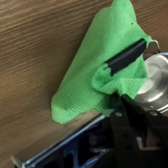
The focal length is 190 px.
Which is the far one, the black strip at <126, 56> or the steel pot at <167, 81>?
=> the steel pot
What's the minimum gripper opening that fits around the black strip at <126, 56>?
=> 14 millimetres
